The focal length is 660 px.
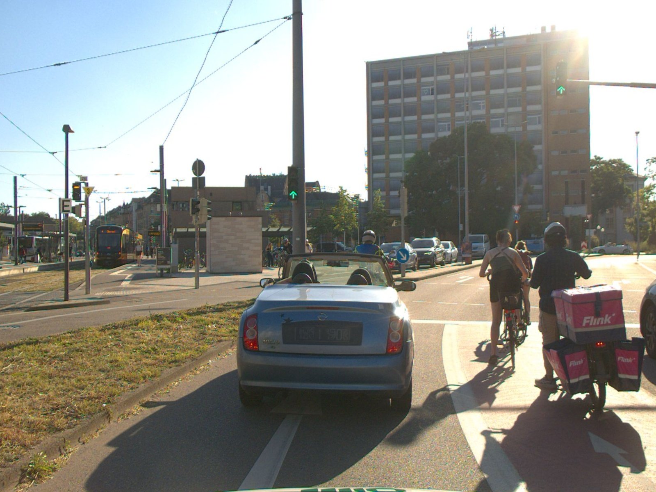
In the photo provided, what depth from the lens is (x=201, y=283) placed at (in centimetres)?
2641

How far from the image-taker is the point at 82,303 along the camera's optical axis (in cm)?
1790

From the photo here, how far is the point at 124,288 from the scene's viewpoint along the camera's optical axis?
2459 cm

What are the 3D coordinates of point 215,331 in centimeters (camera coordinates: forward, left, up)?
(1048, 179, -129)

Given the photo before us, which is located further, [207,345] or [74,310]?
[74,310]

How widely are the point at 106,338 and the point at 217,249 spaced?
2492 cm

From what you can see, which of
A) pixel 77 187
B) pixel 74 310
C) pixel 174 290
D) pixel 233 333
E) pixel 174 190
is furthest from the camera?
pixel 174 190

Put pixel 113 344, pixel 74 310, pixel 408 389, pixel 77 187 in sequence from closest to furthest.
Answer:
pixel 408 389
pixel 113 344
pixel 74 310
pixel 77 187

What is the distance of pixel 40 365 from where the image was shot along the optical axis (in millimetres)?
7420

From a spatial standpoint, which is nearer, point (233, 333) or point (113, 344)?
point (113, 344)

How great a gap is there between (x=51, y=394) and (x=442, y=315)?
9.51 metres

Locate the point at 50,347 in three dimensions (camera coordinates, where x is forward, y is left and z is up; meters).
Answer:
(8.45, 3.57, -1.24)

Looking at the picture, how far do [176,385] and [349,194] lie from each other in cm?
4753

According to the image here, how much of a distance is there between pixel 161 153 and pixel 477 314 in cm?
2864

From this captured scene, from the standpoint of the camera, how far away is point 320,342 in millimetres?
5877

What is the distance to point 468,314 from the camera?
14536 mm

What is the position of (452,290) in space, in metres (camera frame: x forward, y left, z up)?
(21.23, -3.97, -1.34)

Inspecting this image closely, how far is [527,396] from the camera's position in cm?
680

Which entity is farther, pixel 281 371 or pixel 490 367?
pixel 490 367

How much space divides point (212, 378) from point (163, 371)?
26.0 inches

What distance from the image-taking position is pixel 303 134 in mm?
16461

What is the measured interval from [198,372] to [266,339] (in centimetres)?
228

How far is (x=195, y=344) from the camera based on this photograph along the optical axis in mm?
9131
